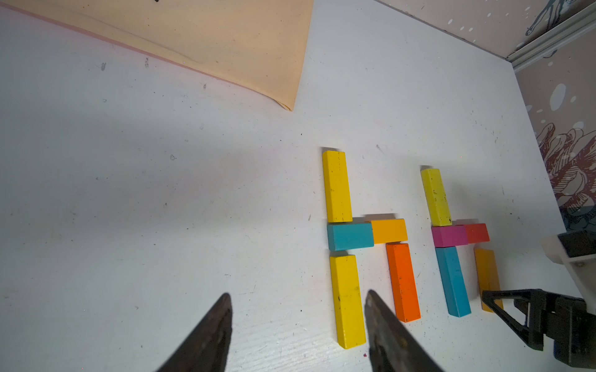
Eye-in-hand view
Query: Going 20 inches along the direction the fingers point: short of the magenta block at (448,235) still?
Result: No.
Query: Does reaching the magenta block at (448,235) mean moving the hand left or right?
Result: Right.
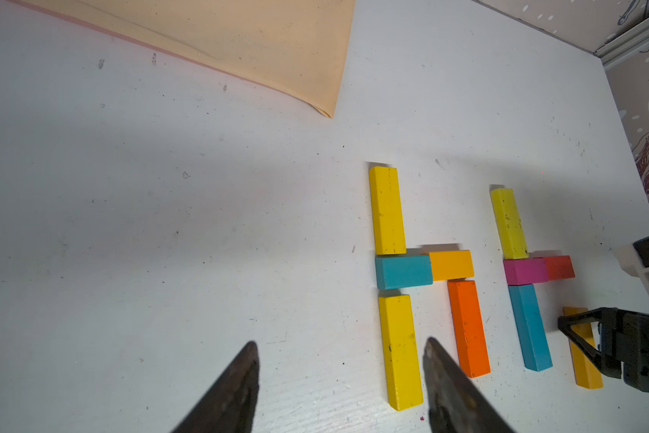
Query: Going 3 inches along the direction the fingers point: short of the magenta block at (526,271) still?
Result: Yes.
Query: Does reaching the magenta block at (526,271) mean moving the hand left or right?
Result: Right.
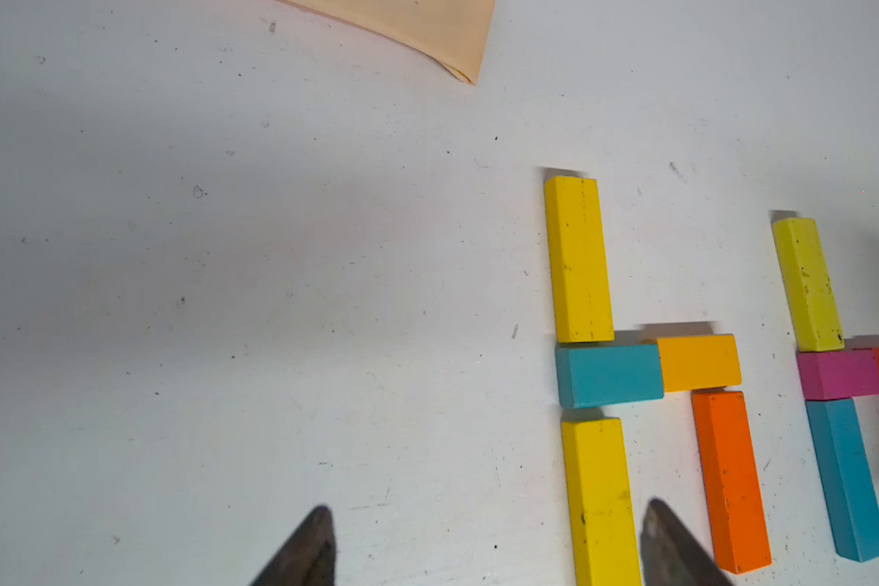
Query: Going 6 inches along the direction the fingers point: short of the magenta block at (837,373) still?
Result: Yes.
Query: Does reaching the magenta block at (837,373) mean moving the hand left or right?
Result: Right.
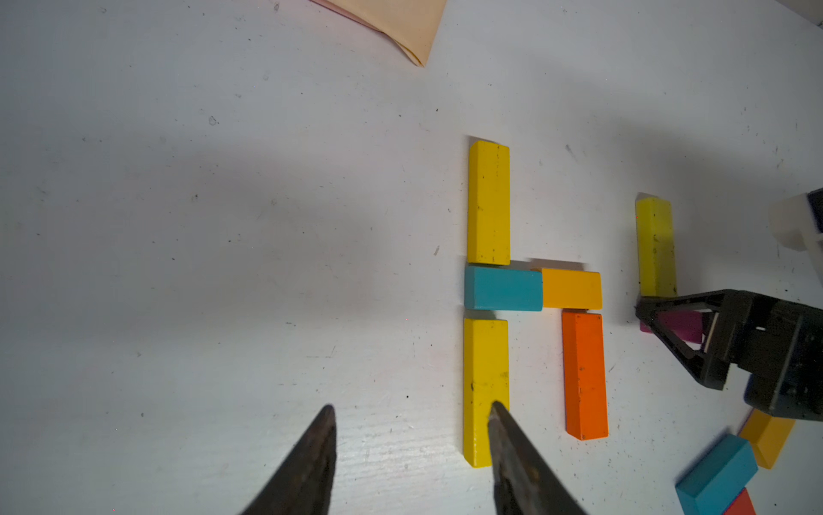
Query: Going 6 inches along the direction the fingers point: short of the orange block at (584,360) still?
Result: No.
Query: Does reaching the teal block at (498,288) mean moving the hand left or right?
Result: Right.
